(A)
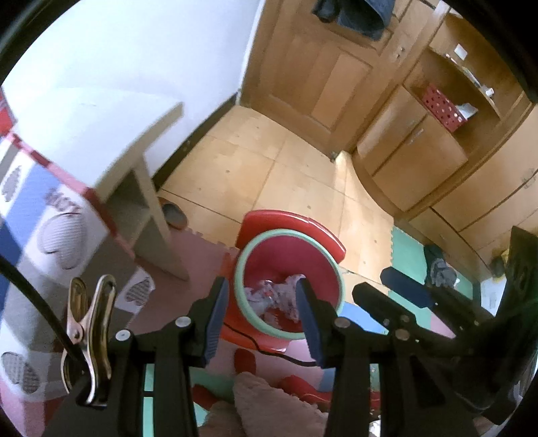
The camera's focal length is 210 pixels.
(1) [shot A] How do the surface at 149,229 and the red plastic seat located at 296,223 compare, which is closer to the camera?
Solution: The surface at 149,229.
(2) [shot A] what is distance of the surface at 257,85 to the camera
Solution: Approx. 48.9 inches.
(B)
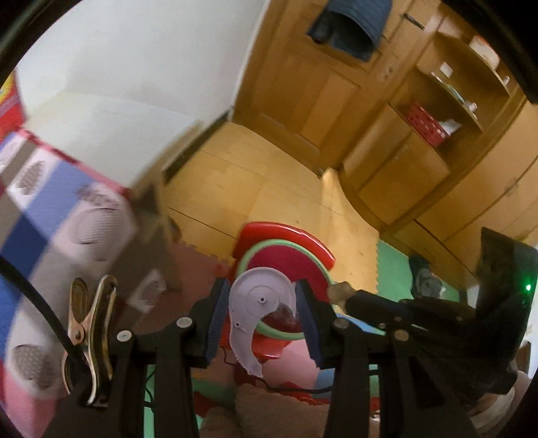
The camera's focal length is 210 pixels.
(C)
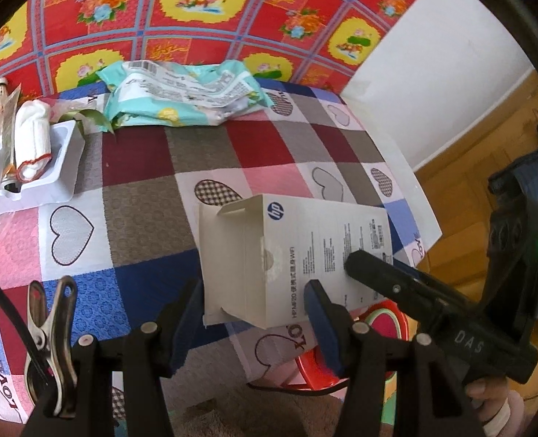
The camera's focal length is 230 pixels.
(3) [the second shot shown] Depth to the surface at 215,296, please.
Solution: Approx. 3.8 inches.
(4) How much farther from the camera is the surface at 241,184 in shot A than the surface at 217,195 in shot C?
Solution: 33.7 inches.
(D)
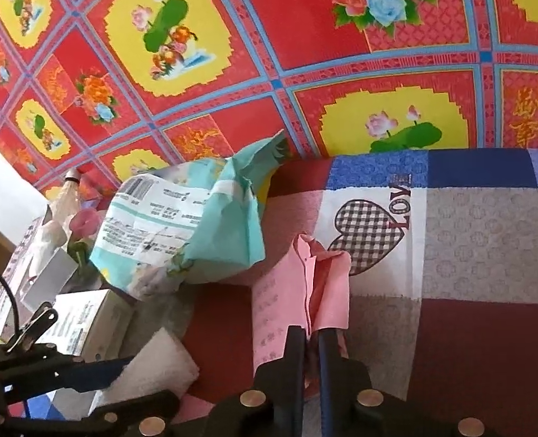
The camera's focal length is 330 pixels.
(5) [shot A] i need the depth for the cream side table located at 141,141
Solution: Approx. 6.4 inches.
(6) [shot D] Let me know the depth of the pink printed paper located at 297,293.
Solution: Approx. 5.2 inches.
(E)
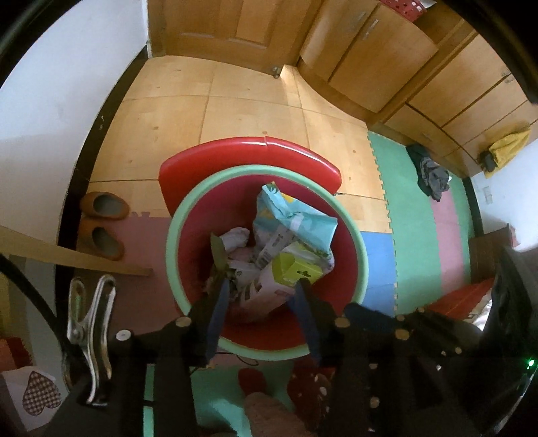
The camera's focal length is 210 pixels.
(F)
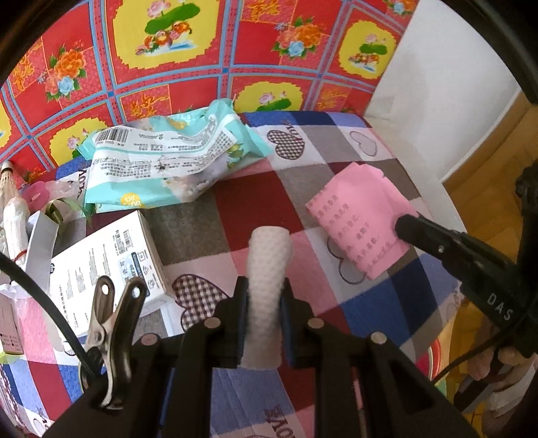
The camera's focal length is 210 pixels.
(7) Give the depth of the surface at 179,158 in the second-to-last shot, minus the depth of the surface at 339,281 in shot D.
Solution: 3.9 inches.
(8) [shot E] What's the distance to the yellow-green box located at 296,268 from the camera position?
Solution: Approx. 9.7 inches.
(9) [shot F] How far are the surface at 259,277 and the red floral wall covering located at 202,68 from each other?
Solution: Approx. 9.2 inches.
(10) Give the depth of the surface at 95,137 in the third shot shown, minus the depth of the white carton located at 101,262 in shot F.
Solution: 2.1 inches.
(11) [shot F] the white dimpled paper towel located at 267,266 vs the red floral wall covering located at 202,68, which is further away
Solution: The red floral wall covering.
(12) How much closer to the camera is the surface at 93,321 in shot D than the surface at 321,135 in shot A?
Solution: 42.9 inches.
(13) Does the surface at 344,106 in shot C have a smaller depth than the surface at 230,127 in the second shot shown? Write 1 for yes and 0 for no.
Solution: 1
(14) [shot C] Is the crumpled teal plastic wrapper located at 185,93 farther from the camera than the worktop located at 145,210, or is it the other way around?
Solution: The crumpled teal plastic wrapper.
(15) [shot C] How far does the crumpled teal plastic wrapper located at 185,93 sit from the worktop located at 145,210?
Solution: Approx. 5.5 inches.
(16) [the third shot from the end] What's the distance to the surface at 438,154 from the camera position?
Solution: Approx. 7.7 inches.
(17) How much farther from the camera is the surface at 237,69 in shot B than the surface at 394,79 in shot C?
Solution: 23.4 inches.
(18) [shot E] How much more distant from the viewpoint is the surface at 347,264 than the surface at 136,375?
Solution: Approx. 7.8 inches.
